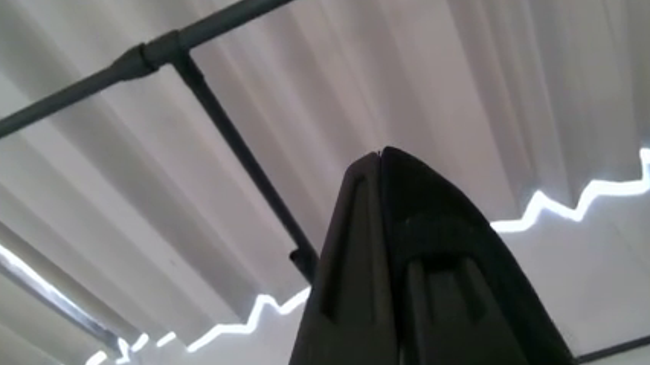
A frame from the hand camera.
Input: Roughly how far is the point at (92,139) from the point at (408,49) in the actual scene? Use cm.
Output: 79.0 cm
Input: The point at (580,176) and the point at (534,237): distance? Use cm.
Output: 22.6 cm
Input: What distance is there between the point at (176,90) and the point at (324,80)? Use cm.
Output: 34.6 cm
